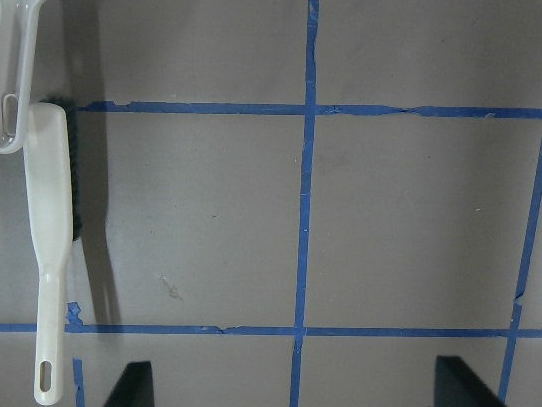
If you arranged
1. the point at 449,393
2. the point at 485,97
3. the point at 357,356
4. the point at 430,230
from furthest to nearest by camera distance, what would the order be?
1. the point at 357,356
2. the point at 430,230
3. the point at 485,97
4. the point at 449,393

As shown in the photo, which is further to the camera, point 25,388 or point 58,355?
point 25,388

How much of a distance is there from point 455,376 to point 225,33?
37.9 centimetres

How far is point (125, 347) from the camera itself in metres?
0.511

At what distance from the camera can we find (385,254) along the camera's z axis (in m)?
0.495

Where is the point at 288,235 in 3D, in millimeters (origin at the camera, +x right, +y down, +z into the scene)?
(18, 33, 486)

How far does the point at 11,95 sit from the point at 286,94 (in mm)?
240

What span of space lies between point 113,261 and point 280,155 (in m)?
0.208

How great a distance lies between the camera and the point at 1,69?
0.364 metres

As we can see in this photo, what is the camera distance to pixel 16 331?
19.75 inches

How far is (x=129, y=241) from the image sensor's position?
481mm

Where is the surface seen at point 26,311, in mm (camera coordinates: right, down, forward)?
(-265, 117, 496)

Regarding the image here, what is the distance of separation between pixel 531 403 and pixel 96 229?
530 millimetres

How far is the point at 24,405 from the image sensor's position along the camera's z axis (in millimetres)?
525

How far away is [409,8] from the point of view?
0.435m

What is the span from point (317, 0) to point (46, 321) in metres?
0.386

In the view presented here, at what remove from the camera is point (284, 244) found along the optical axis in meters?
0.488

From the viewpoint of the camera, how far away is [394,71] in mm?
449

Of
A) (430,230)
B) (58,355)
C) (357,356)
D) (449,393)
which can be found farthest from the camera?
(357,356)

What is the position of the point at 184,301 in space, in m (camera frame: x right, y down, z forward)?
(-0.093, 0.106, 0.500)

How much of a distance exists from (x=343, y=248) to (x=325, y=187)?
0.226 feet

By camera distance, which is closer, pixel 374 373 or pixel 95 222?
pixel 95 222

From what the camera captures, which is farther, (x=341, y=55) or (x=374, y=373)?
(x=374, y=373)
